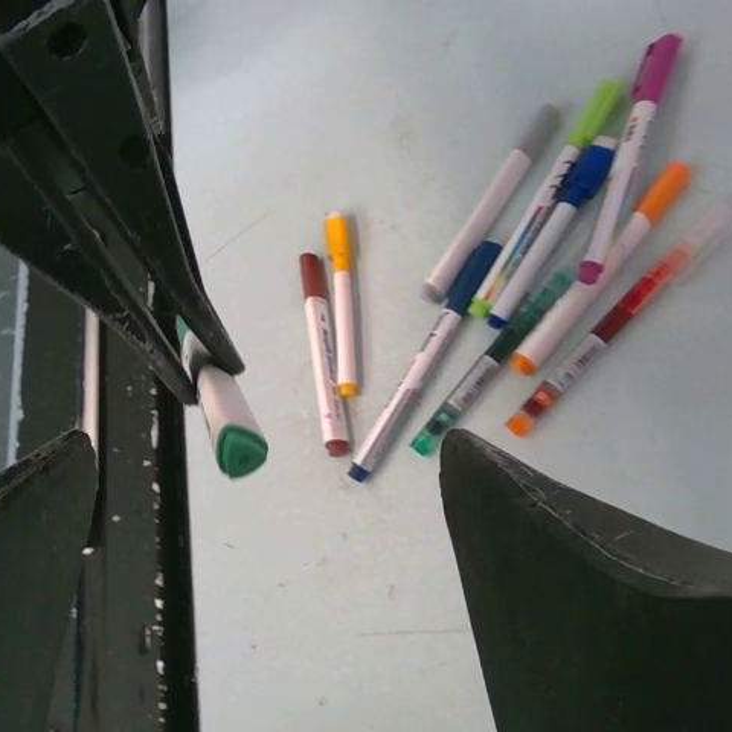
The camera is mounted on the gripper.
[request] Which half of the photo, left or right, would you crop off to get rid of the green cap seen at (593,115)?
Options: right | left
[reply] right
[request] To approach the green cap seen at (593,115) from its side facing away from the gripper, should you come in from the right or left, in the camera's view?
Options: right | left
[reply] right
